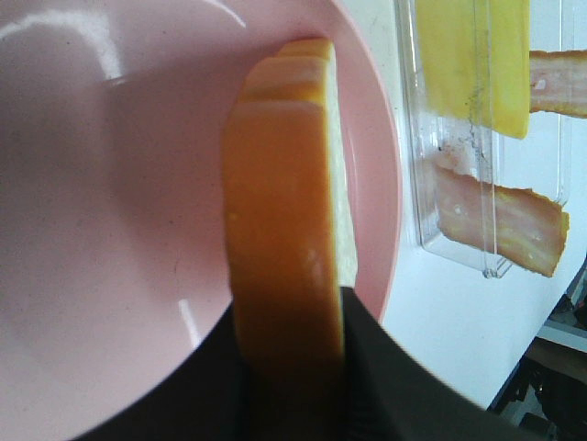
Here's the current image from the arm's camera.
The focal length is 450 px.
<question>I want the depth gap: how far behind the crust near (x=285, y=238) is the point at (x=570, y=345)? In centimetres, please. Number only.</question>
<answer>159.1</answer>
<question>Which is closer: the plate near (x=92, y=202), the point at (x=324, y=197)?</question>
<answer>point at (x=324, y=197)</answer>
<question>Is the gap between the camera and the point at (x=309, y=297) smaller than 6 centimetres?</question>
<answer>no</answer>
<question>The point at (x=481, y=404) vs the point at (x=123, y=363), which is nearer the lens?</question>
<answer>point at (x=123, y=363)</answer>
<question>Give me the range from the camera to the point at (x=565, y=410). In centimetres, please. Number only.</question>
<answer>194.9</answer>
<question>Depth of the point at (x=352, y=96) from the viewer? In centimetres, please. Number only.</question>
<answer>20.1</answer>
